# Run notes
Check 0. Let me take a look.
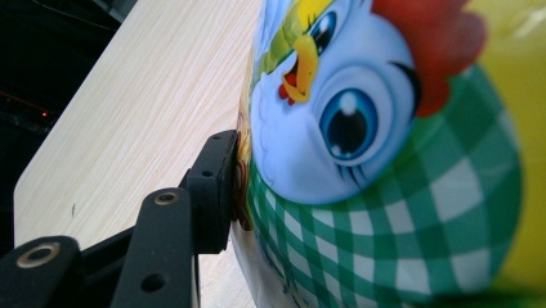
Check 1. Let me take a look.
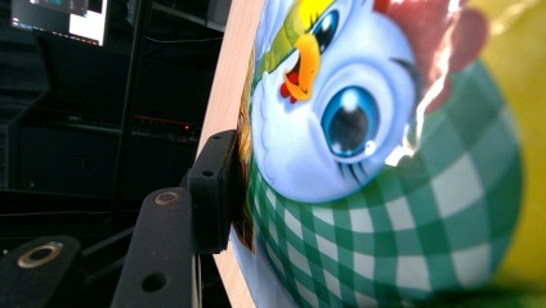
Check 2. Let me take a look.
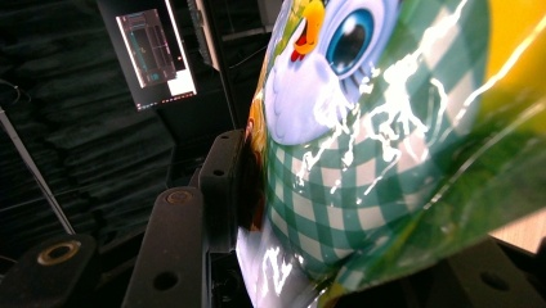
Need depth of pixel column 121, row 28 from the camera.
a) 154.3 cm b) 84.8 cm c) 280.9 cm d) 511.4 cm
a
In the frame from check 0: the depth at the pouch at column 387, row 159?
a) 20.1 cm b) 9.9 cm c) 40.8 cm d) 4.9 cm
d
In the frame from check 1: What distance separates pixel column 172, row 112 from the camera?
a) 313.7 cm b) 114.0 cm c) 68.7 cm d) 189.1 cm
d
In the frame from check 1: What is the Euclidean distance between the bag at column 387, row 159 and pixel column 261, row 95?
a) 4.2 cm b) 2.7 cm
a
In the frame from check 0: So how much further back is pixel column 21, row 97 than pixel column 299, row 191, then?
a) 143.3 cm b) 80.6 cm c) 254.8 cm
a
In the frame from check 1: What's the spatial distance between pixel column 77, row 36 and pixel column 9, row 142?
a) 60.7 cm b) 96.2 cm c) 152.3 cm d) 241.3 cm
a
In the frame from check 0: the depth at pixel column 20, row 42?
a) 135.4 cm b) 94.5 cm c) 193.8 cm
a
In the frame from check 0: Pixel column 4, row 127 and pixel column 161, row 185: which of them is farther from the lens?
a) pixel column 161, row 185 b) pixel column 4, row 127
b
